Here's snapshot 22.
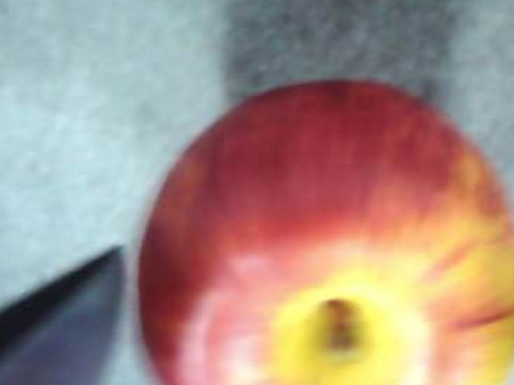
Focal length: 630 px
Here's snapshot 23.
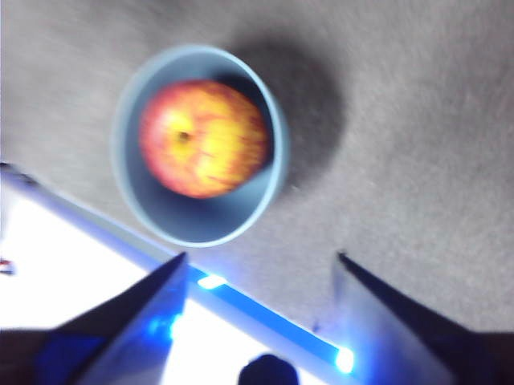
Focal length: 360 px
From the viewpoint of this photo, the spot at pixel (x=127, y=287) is 34 centimetres away.
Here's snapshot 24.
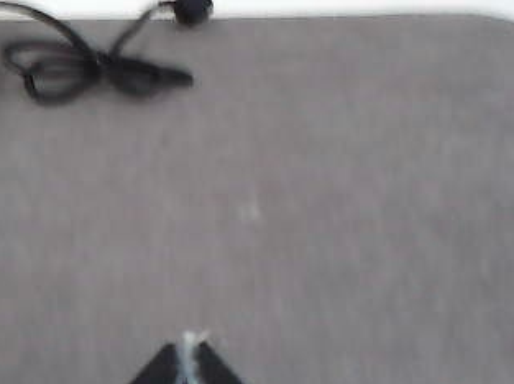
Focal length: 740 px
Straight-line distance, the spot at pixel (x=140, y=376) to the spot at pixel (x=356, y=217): 33 centimetres.
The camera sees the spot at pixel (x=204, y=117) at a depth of 54 centimetres.
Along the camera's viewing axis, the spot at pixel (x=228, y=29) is 72 centimetres out.
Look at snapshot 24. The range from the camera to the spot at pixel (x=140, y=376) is 11 centimetres.
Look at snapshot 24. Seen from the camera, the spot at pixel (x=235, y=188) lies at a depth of 45 centimetres.
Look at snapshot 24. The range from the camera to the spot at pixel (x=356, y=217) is 43 centimetres.
